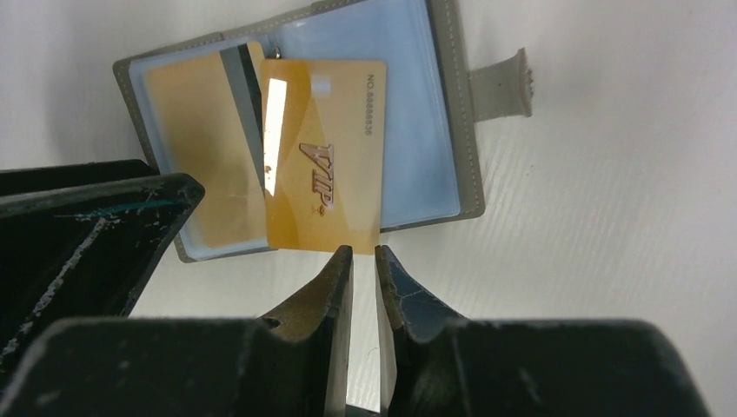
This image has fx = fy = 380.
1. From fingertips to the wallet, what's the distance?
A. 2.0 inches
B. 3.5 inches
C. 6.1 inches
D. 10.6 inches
B.
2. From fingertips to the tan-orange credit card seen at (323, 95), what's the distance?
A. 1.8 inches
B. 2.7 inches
B.
